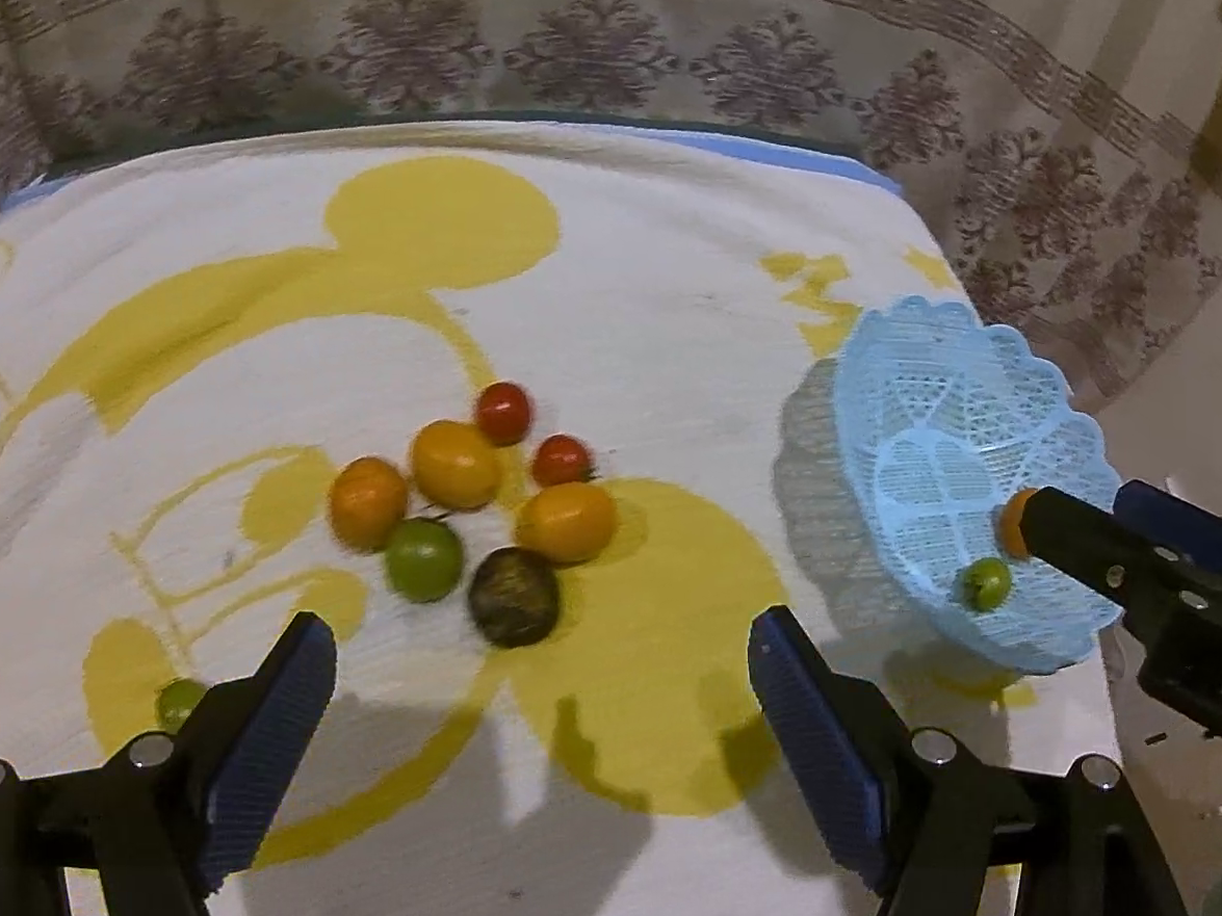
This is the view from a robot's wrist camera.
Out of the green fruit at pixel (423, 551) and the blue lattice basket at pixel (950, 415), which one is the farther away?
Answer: The blue lattice basket
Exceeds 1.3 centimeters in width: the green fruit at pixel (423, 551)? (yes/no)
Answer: Yes
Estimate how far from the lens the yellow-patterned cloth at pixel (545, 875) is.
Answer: 0.212 meters
